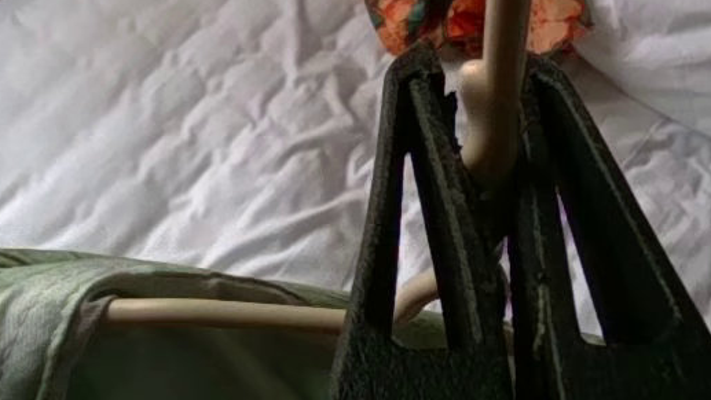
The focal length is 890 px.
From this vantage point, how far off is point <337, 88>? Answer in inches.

38.7 inches

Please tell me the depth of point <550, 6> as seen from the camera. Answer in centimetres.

94.4 centimetres

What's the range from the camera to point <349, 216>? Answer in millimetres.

895 millimetres

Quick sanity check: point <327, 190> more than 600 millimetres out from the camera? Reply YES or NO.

YES

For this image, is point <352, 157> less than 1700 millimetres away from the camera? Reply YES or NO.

YES

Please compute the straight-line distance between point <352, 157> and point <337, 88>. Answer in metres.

0.093 metres

